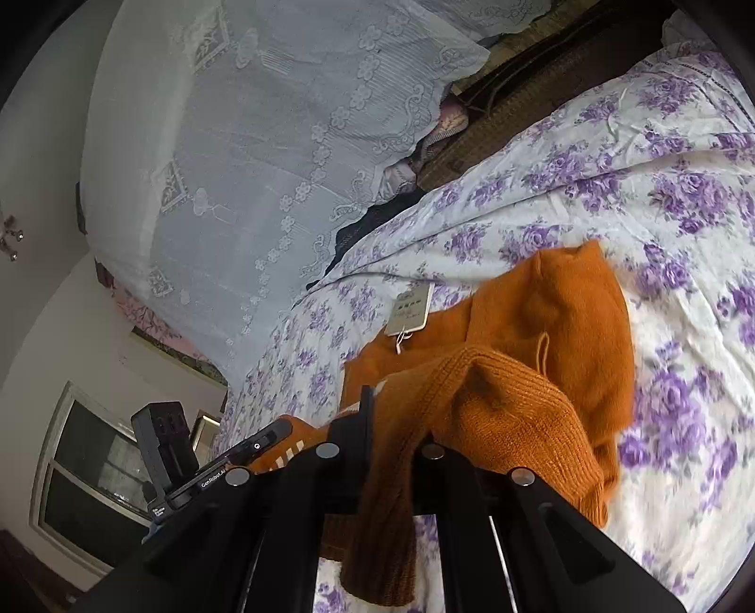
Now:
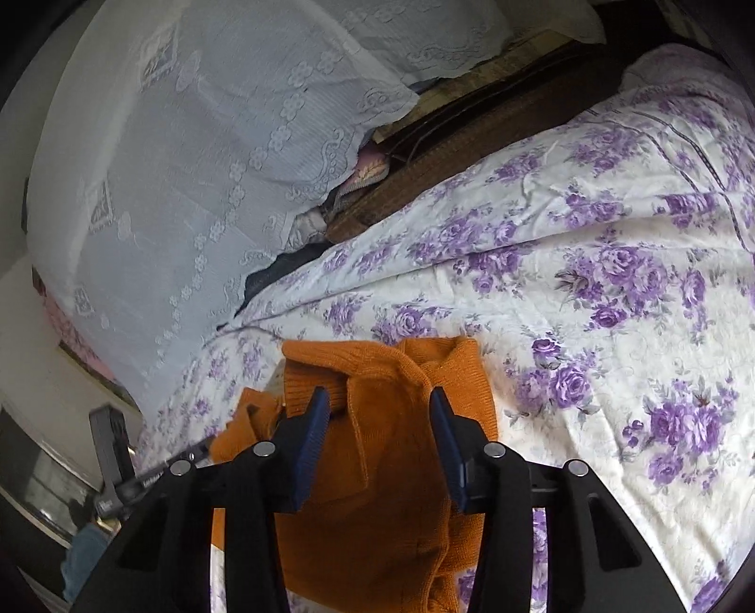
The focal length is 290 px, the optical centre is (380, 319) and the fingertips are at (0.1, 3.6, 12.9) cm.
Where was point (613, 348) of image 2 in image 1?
[699, 248]
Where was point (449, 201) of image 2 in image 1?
[547, 140]
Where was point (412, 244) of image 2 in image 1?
[525, 175]
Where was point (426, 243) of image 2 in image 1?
[538, 173]
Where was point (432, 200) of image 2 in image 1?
[530, 140]
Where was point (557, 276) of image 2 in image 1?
[650, 195]
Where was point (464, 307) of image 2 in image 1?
[579, 224]
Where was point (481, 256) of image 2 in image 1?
[587, 182]
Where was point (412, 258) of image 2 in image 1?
[528, 186]
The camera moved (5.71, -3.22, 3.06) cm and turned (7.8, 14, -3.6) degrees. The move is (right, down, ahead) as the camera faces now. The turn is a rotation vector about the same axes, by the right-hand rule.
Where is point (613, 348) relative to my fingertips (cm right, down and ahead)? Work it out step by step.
Match in image 1: (699, 248)
Lens distortion: too large to triangulate
Estimated depth: about 11.0 cm
Right of the camera: about 11.7 cm
Down from the camera: about 1.4 cm
Offset = (right, down, depth) - fingertips = (11.7, 1.4, 11.0) - (0.1, 3.6, 12.9) = (11.6, -2.2, -1.9) cm
Between the fingers? no
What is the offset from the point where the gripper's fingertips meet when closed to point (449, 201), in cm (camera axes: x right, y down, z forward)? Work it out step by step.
Match in image 1: (547, 140)
Lens distortion: too large to triangulate
Estimated depth: about 24.6 cm
Right of the camera: about 6.4 cm
Down from the camera: about -10.9 cm
Offset = (right, down, depth) - fingertips = (6.4, -10.9, 24.6) - (0.1, 3.6, 12.9) = (6.3, -14.5, 11.7) cm
Between the fingers? no
